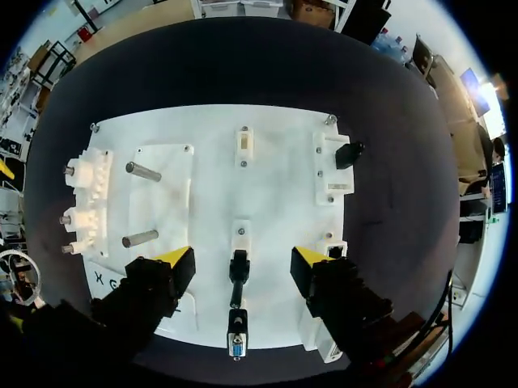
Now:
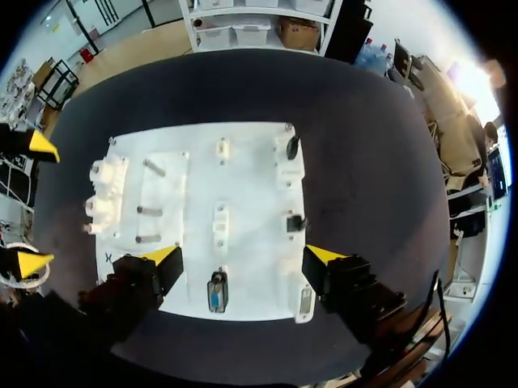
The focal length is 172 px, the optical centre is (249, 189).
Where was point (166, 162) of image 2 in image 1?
[162, 159]
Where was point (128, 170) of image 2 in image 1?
[113, 169]
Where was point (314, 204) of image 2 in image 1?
[353, 223]
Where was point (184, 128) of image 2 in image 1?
[187, 111]
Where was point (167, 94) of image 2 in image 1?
[166, 66]
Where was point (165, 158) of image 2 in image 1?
[161, 152]
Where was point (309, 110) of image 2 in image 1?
[349, 100]
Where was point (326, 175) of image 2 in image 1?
[368, 187]
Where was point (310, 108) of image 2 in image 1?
[350, 98]
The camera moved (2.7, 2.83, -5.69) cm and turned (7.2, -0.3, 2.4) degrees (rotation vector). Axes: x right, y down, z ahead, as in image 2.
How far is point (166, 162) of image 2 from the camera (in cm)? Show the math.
Match in image 1: (162, 159)
Lens distortion: too large to triangulate
Depth ≈ 20.0 cm
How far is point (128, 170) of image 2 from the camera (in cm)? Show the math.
Match in image 1: (113, 169)
Lens distortion: too large to triangulate
Depth ≈ 20.1 cm
